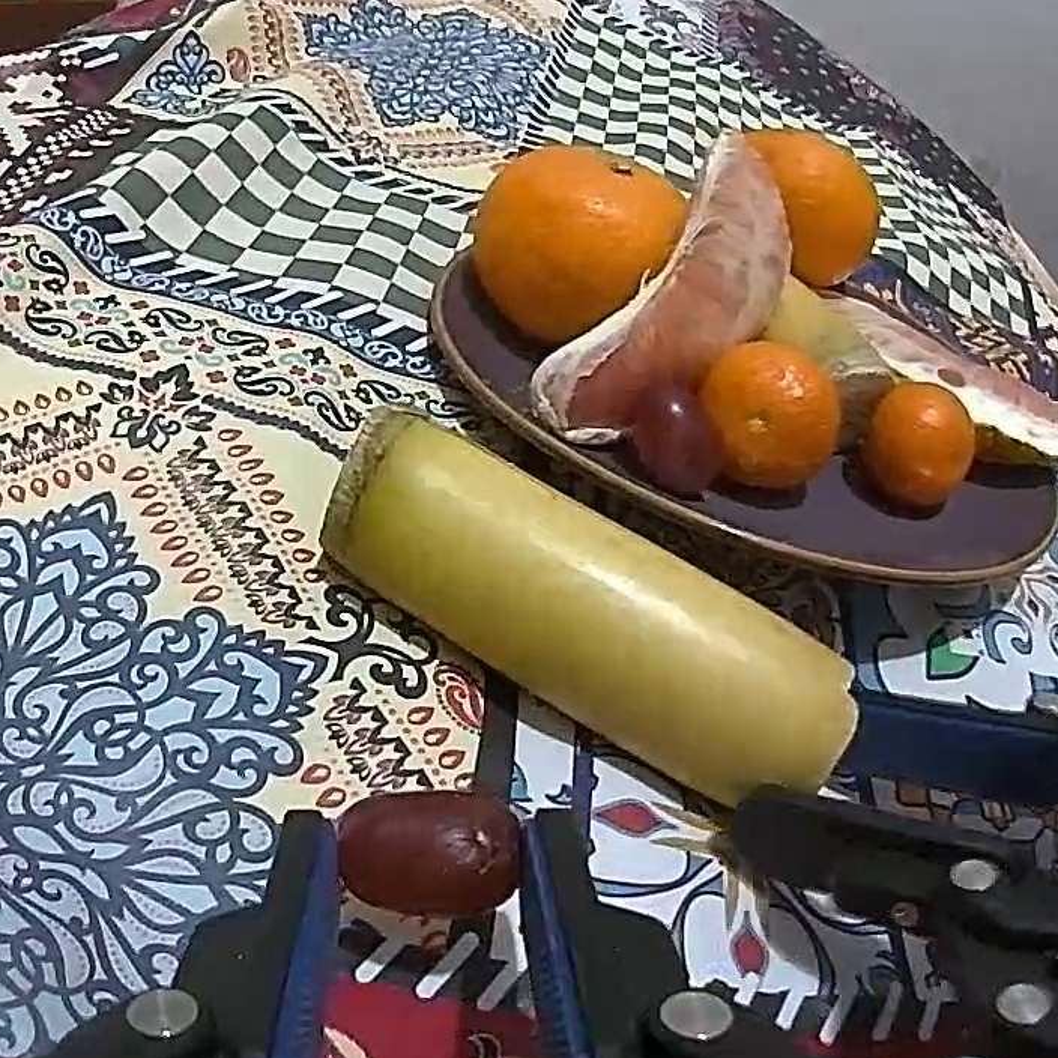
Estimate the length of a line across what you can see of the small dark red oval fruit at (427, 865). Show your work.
Physical size ≈ 1.7 cm
Edges: (427, 791), (427, 914)
Apparent size = 914 - 791 = 123 px
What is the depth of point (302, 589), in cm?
17.9
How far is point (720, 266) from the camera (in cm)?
21.6
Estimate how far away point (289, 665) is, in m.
0.168
